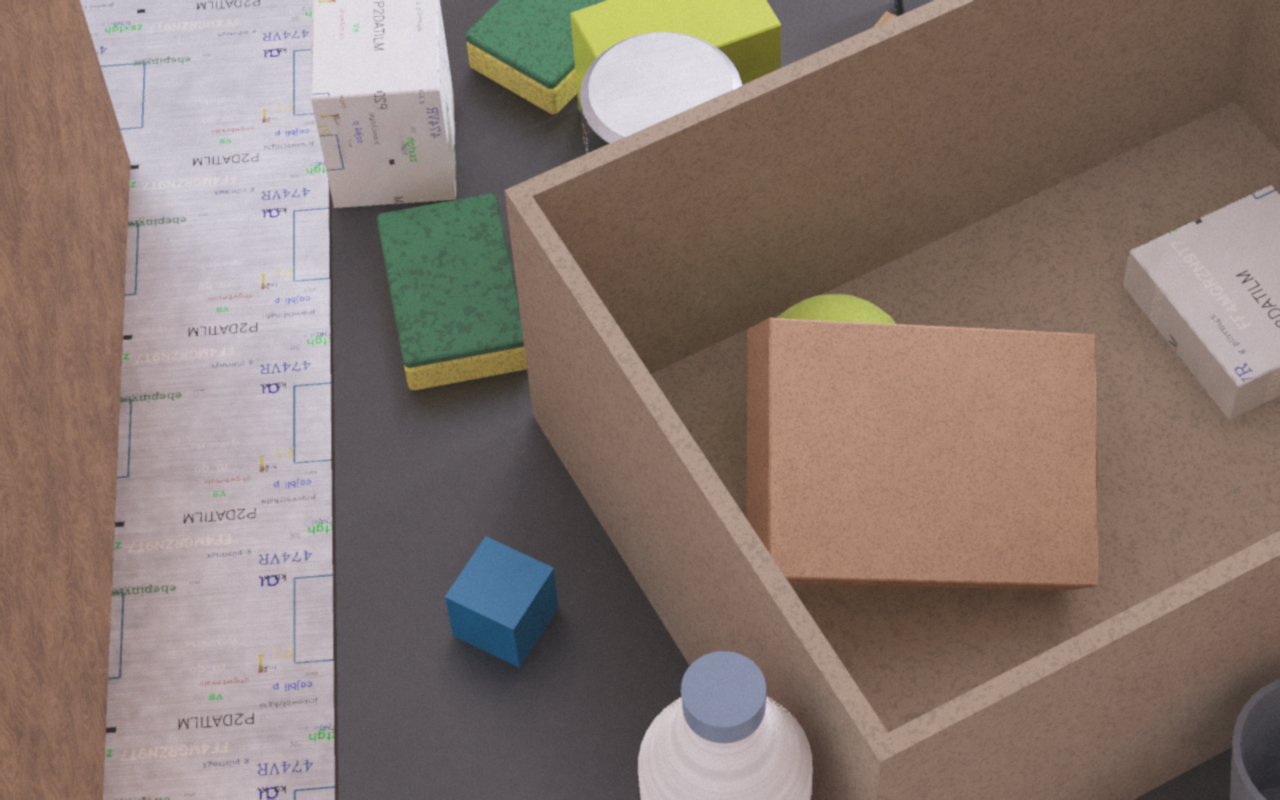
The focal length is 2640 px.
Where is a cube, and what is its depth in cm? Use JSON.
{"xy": [502, 601], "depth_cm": 114.2}
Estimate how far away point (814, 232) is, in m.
1.221
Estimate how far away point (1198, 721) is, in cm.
108.3
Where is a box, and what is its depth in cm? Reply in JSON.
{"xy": [1219, 298], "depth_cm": 122.1}
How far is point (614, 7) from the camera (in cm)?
127.9
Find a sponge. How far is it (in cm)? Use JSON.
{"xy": [452, 291], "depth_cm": 124.7}
